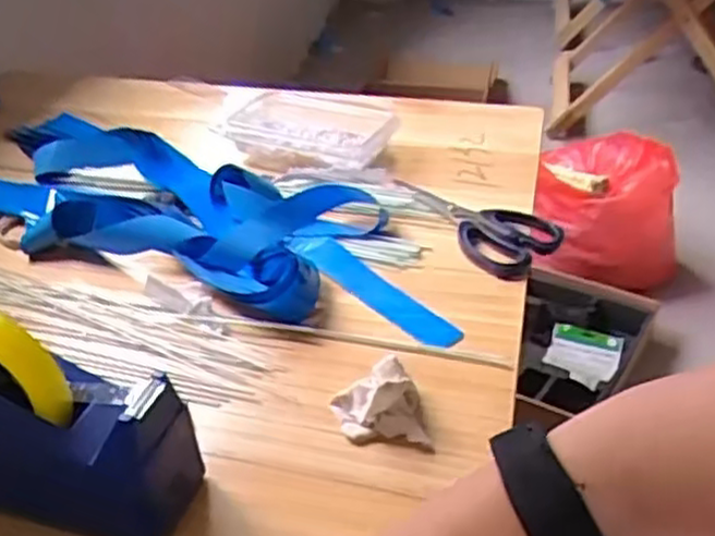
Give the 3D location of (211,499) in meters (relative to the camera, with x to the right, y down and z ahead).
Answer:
(-0.095, 0.152, 0.524)

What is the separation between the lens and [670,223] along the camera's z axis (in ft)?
4.838

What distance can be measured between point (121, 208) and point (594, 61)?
178.0cm

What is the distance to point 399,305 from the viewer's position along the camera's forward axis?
696mm

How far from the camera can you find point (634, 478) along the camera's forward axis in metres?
0.276

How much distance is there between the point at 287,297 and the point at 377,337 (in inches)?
3.28

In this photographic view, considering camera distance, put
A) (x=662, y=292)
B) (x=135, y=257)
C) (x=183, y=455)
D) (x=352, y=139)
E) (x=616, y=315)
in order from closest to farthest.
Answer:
1. (x=183, y=455)
2. (x=135, y=257)
3. (x=352, y=139)
4. (x=616, y=315)
5. (x=662, y=292)

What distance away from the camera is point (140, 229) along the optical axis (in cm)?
75.0

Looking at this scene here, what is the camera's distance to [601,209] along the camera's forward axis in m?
1.350

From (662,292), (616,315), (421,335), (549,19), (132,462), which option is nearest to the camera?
(132,462)

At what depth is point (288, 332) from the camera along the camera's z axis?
64.7 centimetres

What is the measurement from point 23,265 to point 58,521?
326 mm

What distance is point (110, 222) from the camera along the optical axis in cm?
76.3

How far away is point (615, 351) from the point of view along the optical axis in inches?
53.44

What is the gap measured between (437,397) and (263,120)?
0.437 m

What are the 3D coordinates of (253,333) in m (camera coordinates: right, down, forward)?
(-0.085, 0.054, 0.654)

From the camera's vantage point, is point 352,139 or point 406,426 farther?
point 352,139

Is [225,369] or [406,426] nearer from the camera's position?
[406,426]

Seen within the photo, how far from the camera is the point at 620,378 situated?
4.281 ft

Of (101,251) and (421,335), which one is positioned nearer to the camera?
(421,335)

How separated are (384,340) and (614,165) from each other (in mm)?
888

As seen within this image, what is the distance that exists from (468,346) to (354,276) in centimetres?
13.2

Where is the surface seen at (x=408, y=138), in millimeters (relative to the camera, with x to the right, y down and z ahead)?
(59, -150, 935)
